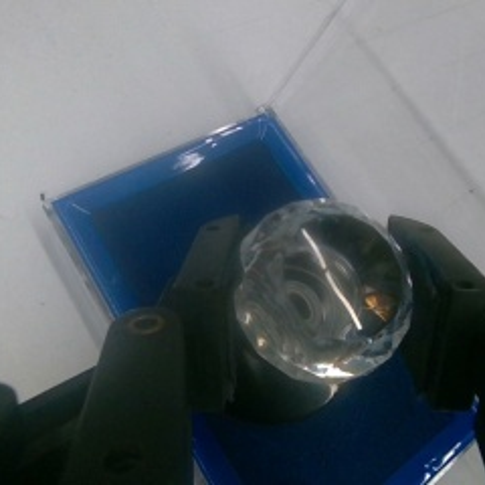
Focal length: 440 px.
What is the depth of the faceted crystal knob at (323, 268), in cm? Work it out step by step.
Physical size ≈ 3.7 cm
Edges: (323, 201), (323, 382)
Apparent size = 382 − 201 = 181 px
Distance from the camera = focal length × physical size ÷ apparent size = 440 × 3.7 ÷ 181 = 9.0 cm
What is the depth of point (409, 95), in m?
0.21
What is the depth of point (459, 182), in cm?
19.7
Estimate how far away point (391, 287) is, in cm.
8.7
